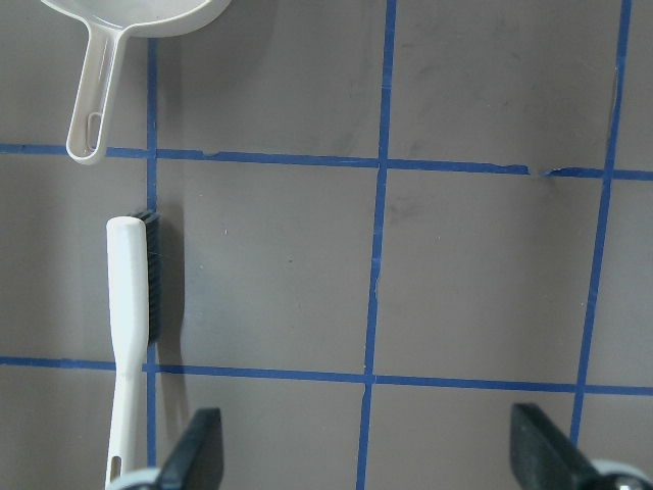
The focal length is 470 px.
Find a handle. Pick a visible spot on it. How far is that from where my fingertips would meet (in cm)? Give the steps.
Where the fingertips would meet: pixel (364, 419), depth: about 16.0 cm
Handle: pixel (105, 48), depth: about 47.4 cm
Ahead = object depth - fingertip depth = 47.4 - 16.0 = 31.4 cm
Right of the fingertips: about -24.0 cm
Down from the fingertips: about -25.5 cm
Total distance = sqrt(ahead^2 + right^2 + down^2) = sqrt(31.4^2 + (-24.0)^2 + (-25.5)^2) = 47.0 cm
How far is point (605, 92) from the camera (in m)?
0.485
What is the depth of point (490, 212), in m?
0.504
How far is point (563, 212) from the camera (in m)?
0.503
